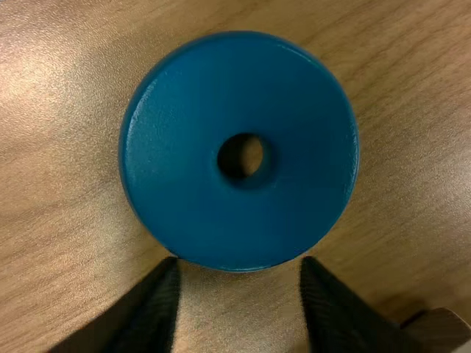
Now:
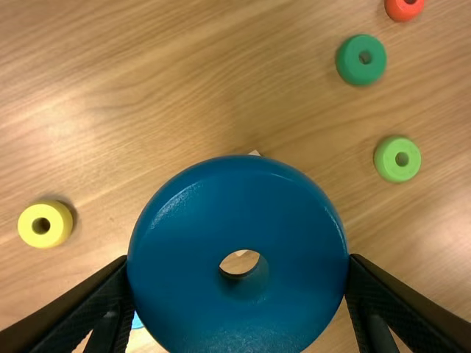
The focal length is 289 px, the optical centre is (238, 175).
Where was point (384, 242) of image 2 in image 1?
out of view
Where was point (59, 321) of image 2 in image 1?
on the gripper
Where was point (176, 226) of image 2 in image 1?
moved
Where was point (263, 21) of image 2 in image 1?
out of view
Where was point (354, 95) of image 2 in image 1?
out of view
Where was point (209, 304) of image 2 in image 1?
moved
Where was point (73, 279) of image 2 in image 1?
out of view
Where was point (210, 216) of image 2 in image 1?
moved
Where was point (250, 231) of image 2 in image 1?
moved
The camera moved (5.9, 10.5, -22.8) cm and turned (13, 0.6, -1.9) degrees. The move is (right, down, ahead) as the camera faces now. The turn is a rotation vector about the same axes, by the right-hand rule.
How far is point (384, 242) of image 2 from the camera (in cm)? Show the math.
Same point in image 1: out of view, so can't triangulate
Estimated depth ~ 34.9 cm
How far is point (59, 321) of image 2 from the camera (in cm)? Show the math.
Same point in image 1: it moves with the camera, so can't triangulate
Estimated depth ~ 5.7 cm
